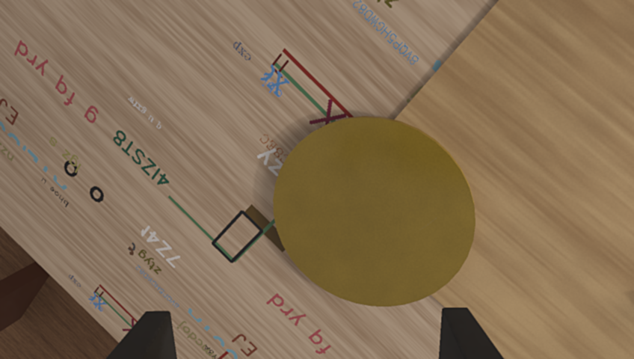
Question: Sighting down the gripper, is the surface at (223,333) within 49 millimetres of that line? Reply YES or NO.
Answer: NO

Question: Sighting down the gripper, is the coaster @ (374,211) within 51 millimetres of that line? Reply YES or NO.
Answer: YES

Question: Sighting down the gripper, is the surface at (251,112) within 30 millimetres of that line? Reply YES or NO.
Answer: NO

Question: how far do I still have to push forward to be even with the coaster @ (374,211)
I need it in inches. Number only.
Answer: 3.7

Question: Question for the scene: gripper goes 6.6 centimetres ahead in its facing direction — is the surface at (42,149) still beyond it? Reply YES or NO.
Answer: YES

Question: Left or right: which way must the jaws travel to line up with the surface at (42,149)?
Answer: left

